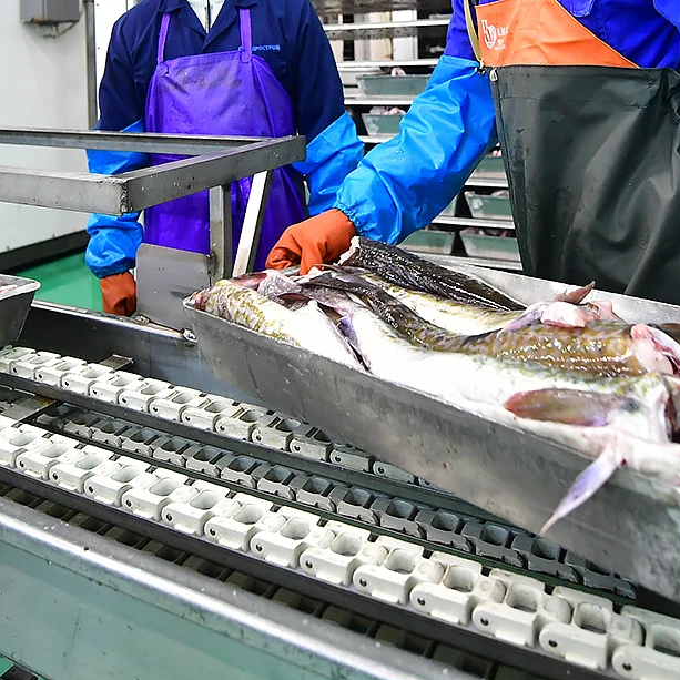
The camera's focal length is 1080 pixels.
camera depth of the metal tray seen at (518,457): 1.03 metres
the blue sleeve seen at (129,120) to the metal tray seen at (518,457) dist: 1.99 metres
viewer distance to the blue sleeve seen at (129,120): 2.70 metres
closer: the surface at (73,490) or the pile of fish seen at (508,357): the pile of fish seen at (508,357)
point-to-point distance the pile of fish seen at (508,357)–the surface at (254,97): 1.57 metres
